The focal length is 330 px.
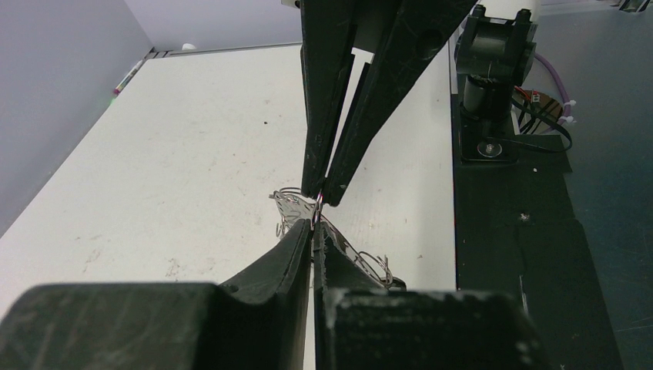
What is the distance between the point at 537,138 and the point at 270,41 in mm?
621

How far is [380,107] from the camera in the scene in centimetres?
12.2

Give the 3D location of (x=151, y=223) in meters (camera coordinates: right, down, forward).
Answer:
(-0.260, 0.051, 0.497)

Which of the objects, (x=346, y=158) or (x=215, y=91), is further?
(x=215, y=91)

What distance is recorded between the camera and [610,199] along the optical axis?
0.38m

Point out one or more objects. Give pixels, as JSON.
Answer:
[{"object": "silvery hoop", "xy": [289, 206]}]

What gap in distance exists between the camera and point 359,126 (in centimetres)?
12.7

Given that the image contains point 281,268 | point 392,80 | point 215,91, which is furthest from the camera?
point 215,91

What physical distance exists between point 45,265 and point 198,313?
0.61m

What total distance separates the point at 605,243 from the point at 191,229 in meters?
0.50

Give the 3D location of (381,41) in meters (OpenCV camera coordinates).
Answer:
(0.019, -0.051, 0.113)

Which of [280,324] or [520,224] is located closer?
[280,324]

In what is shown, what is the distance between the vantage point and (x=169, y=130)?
2.053ft

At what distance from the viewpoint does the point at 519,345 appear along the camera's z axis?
0.098 feet

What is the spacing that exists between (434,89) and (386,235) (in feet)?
0.93

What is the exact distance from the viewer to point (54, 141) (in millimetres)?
656

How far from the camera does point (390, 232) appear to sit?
16.09 inches

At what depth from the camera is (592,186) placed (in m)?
0.39
